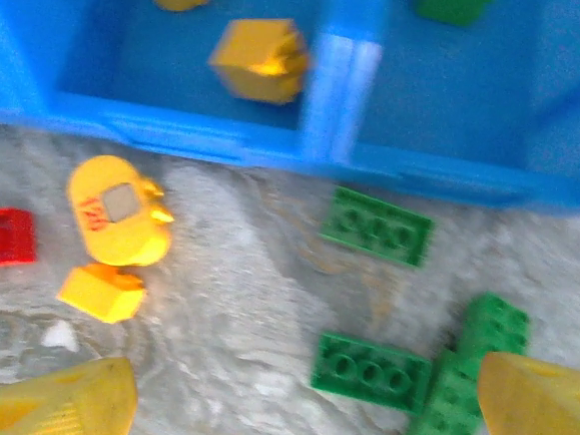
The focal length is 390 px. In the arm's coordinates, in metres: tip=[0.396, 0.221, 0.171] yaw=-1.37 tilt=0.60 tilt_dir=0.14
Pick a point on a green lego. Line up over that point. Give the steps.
Green lego: at (455, 5)
Where the gripper would land: (296, 321)
Gap right in the image ≈ 0.106 m
Gap up in the image ≈ 0.200 m
Image right, in the arm's axes = (cos(yaw), sin(yaw)) = (cos(-1.37), sin(-1.37)) = (0.199, -0.980)
Image up, in the arm's axes = (-sin(yaw), cos(yaw)) = (0.980, 0.199)
Move = gap right × image right + gap up × image up = 0.106 × (0.199, -0.980) + 0.200 × (0.980, 0.199) = (0.217, -0.064) m
Target = tip + move = (0.396, 0.221) + (0.217, -0.064) = (0.613, 0.157) m
Length of the move = √(0.217² + (-0.064)²) = 0.226 m
Lined up before the move (within 0.02 m)? 0.226 ≥ 0.02, so no
